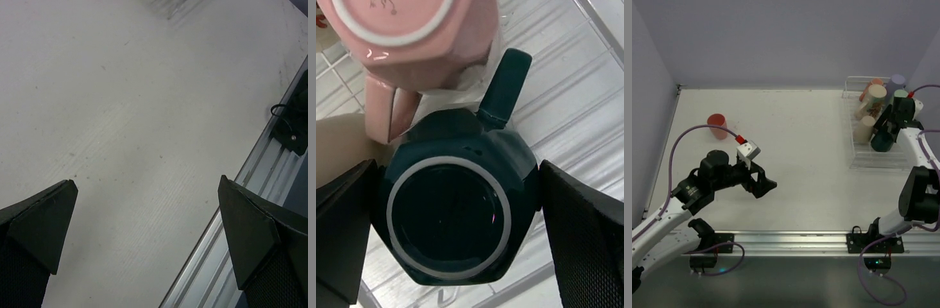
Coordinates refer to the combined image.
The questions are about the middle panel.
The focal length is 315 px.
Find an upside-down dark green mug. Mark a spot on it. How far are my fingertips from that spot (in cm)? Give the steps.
Where the fingertips would meet: at (456, 162), depth ~ 14.9 cm
Upside-down dark green mug: at (453, 216), depth ~ 11.5 cm
Forward = object depth - fingertip depth = 11.5 - 14.9 = -3.4 cm
Right of the fingertips ~ -0.1 cm
Down from the fingertips ~ 1.6 cm
Distance = sqrt(forward**2 + right**2 + down**2) = sqrt((-3.4)**2 + (-0.1)**2 + 1.6**2) = 3.8 cm
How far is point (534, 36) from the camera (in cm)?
25.9
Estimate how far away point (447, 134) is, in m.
0.120
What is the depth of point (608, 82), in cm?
25.6
